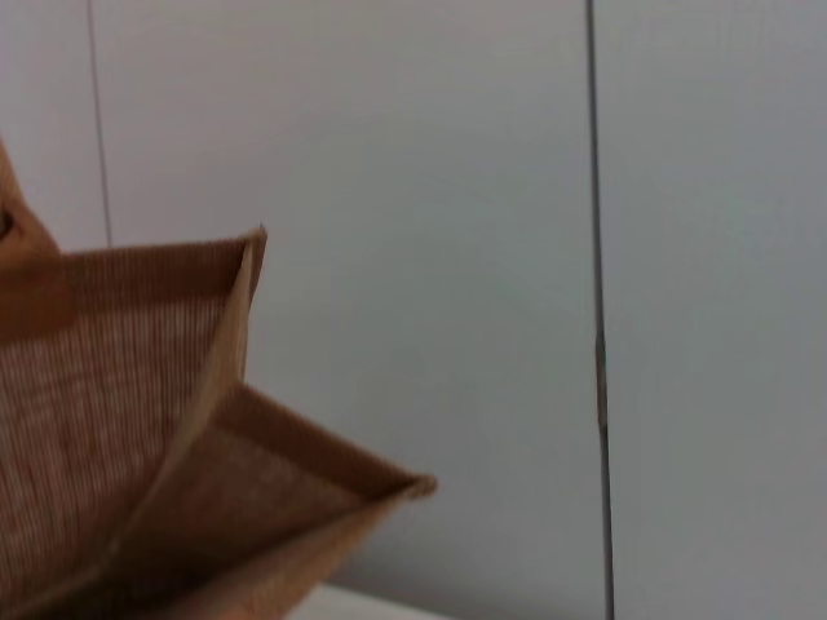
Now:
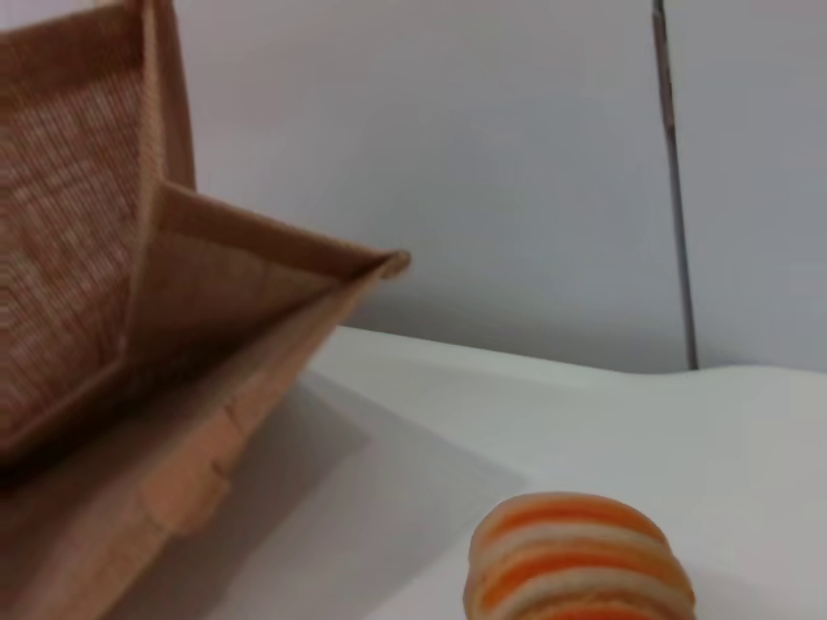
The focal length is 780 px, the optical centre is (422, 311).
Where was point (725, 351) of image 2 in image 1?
out of view
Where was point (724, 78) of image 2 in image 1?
[648, 398]
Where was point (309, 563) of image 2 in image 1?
out of view
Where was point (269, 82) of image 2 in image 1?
[262, 340]
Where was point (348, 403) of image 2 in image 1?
out of view
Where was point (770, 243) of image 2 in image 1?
[681, 538]
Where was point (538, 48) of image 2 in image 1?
[503, 351]
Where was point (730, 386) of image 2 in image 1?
out of view
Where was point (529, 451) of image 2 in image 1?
out of view
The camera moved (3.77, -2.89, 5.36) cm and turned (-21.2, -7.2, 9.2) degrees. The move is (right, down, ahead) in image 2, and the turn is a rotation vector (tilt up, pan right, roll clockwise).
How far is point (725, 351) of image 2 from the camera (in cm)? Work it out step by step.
Same point in image 1: out of view, so can't triangulate
Depth ≈ 35.8 cm
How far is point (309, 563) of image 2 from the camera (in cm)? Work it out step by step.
Same point in image 1: out of view, so can't triangulate
Depth ≈ 28.7 cm
